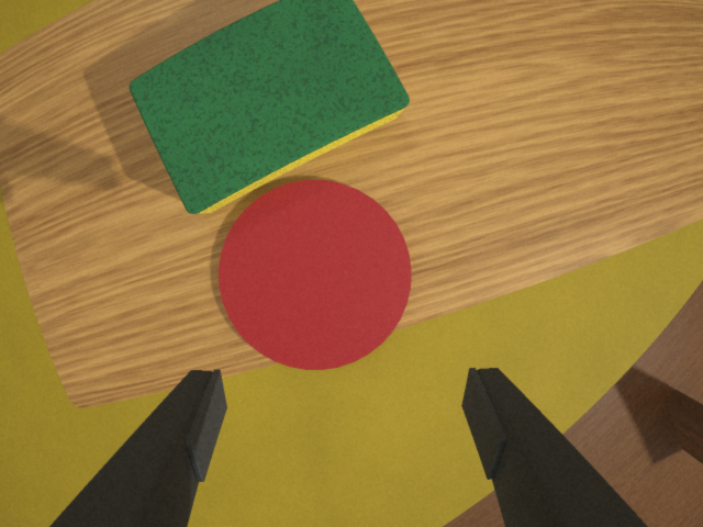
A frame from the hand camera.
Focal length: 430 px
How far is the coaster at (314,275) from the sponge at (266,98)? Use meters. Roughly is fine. 0.09 meters.
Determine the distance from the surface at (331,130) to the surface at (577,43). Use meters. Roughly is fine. 0.18 meters.
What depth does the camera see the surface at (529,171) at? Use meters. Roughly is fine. 0.23 meters.
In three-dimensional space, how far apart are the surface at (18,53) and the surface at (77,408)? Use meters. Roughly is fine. 0.24 meters.
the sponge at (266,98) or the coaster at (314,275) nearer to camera The sponge.
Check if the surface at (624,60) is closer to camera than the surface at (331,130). No.
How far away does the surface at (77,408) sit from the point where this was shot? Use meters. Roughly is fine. 0.22 meters.
